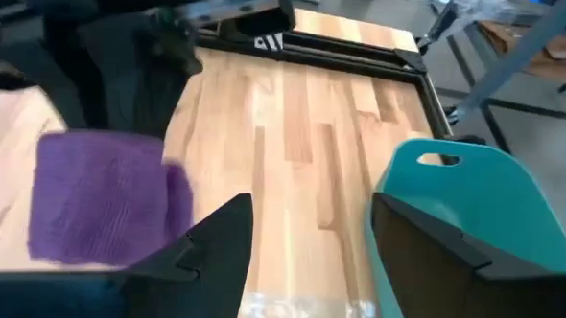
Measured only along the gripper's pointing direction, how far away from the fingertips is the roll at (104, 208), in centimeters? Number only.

1.2

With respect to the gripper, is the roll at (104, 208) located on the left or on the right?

left

